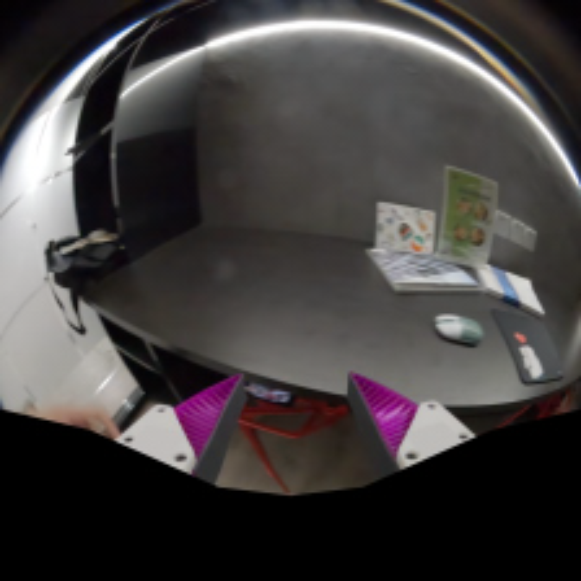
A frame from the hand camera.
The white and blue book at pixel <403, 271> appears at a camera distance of 52.8 cm.
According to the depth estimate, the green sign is 52.2 cm from the camera.
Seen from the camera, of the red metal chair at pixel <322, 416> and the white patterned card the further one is the white patterned card.
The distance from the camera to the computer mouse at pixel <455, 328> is 32.0 cm.
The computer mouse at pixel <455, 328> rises 2.8 cm from the tabletop.
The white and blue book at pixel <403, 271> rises 1.9 cm from the tabletop.
